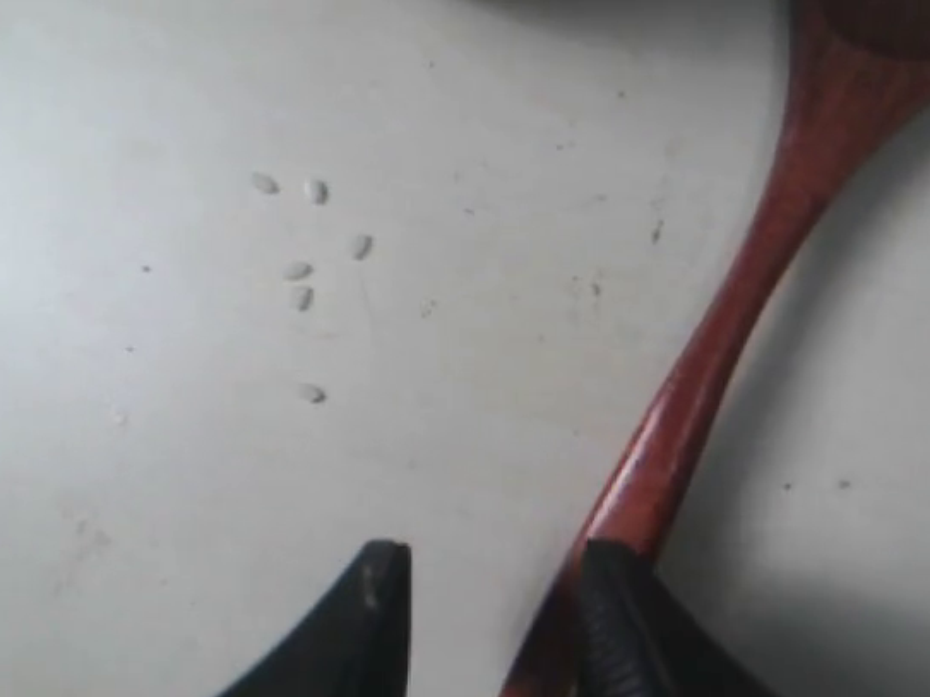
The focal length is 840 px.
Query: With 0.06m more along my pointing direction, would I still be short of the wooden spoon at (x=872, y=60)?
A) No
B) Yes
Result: A
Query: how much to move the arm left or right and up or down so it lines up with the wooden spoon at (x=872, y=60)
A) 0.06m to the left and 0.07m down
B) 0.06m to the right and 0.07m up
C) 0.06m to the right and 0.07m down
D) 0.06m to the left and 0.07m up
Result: B
